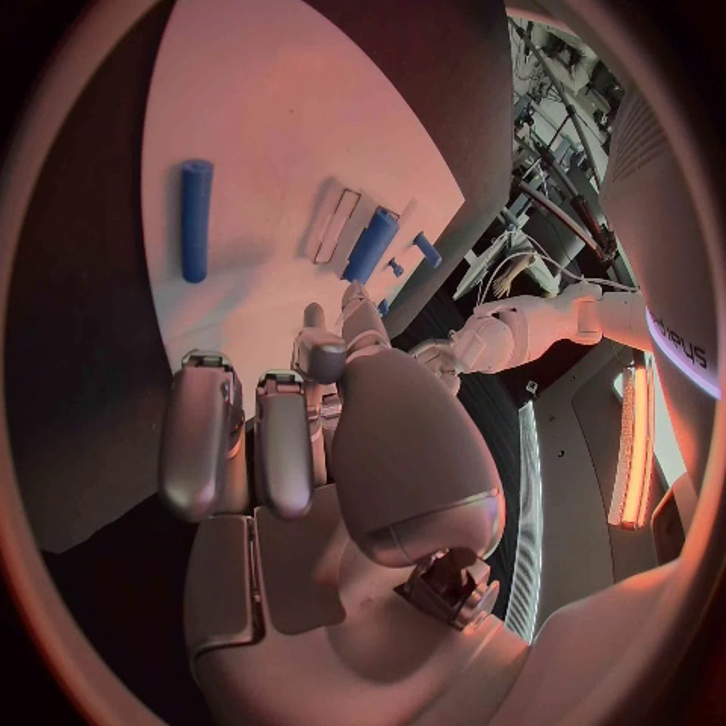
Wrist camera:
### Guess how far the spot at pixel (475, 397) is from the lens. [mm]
1754mm

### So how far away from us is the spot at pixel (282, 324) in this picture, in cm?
20.2cm

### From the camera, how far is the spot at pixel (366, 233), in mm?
151mm

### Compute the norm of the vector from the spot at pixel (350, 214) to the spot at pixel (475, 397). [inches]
79.3in

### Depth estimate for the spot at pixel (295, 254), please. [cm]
14.7cm

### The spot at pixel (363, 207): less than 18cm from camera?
yep

